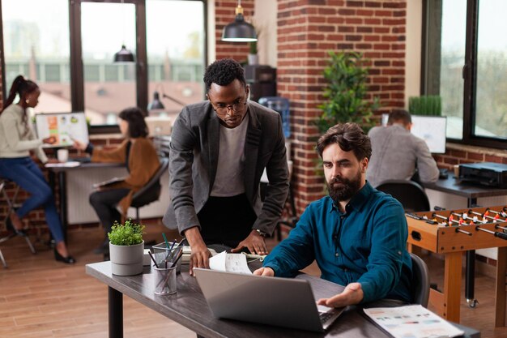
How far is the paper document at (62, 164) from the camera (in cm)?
610.2
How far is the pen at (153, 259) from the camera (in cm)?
242.2
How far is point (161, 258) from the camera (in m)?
2.484
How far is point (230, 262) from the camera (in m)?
2.559
